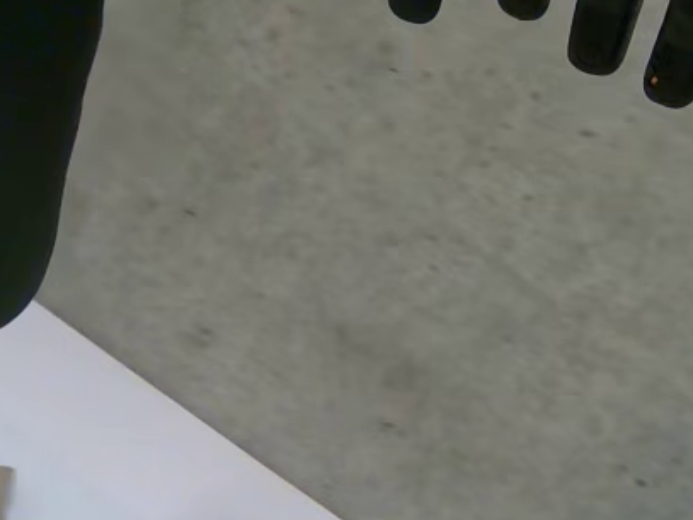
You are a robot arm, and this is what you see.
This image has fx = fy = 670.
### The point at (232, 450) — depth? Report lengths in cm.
67.2 cm

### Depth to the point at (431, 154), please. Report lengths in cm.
62.0 cm

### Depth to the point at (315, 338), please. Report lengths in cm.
65.9 cm

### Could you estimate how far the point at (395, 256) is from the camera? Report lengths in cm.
63.7 cm

